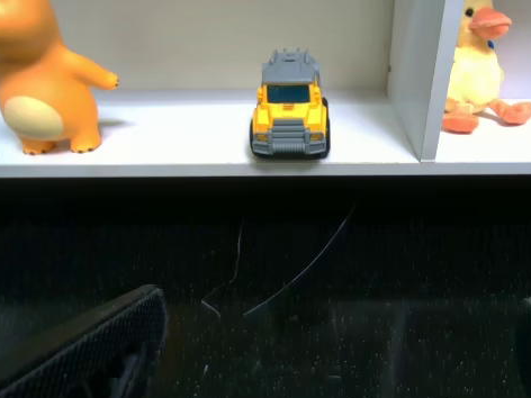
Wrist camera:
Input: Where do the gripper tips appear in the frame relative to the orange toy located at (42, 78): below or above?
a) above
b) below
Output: b
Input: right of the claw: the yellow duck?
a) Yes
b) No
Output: a
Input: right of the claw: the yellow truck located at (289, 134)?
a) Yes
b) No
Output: b
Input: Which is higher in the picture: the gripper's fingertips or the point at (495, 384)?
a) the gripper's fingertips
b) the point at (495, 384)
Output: a
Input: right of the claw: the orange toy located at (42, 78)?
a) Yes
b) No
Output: b
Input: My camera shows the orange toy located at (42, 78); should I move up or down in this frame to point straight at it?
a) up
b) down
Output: a
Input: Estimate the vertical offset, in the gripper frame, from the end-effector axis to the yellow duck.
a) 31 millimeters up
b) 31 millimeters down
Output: a
